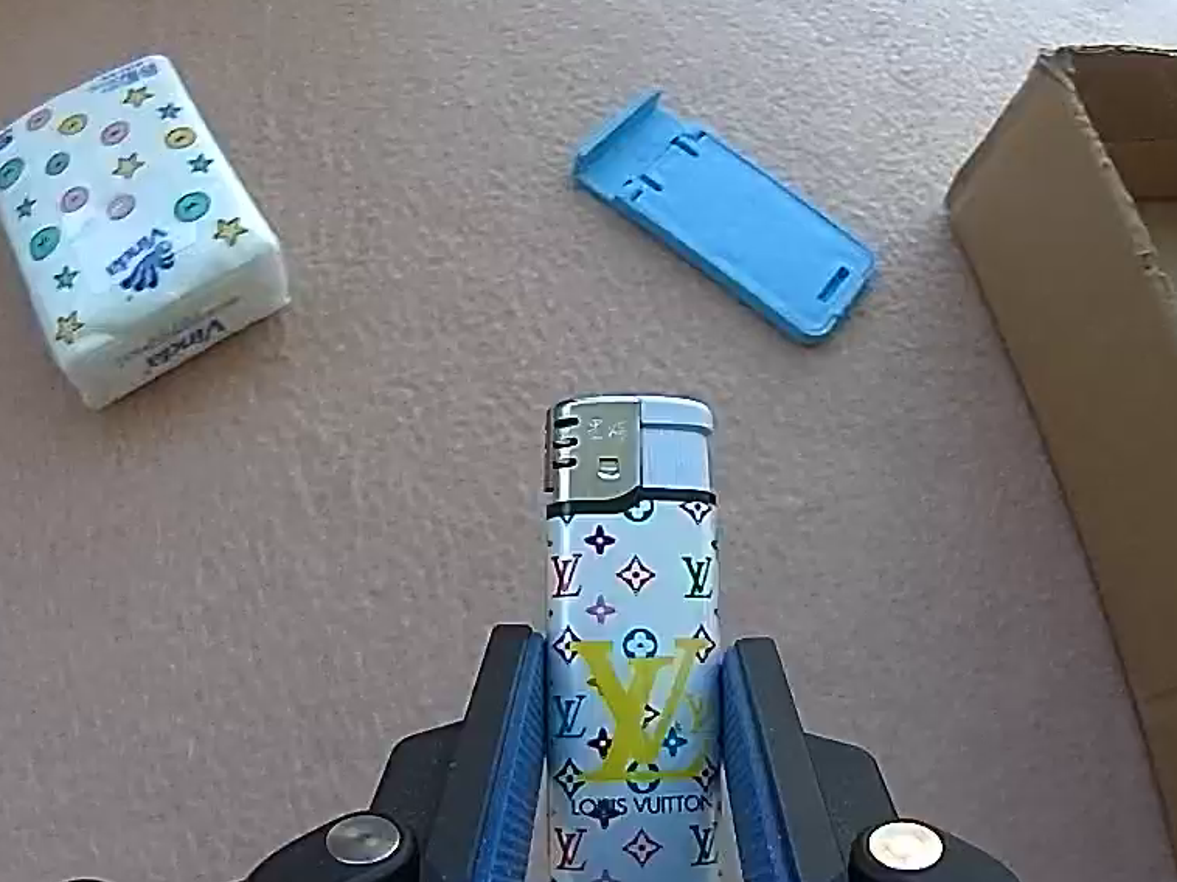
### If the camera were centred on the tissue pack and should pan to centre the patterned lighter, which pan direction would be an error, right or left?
Left

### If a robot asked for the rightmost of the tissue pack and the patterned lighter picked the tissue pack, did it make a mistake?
Yes

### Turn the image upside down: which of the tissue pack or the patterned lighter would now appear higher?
The patterned lighter

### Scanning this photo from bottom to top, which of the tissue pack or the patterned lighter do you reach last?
The tissue pack

